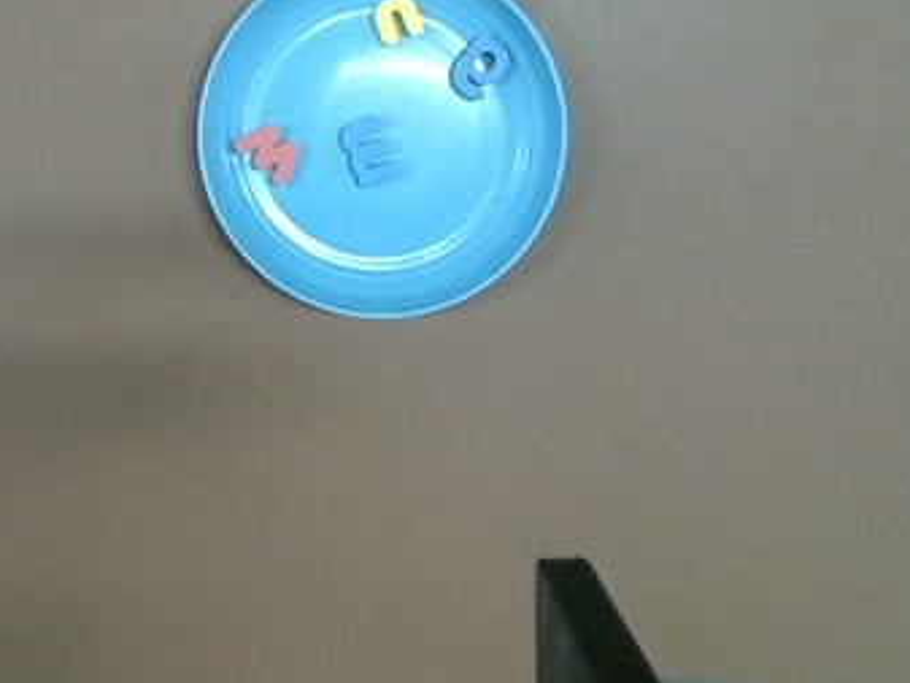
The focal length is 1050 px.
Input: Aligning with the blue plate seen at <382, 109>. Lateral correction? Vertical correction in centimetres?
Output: Aligning the claw with the blue plate seen at <382, 109> in the gripper frame takes 6.0 cm right and 5.9 cm up.
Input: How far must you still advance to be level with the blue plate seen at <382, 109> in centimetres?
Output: The axial distance from the jaws to the blue plate seen at <382, 109> is 42.4 cm.
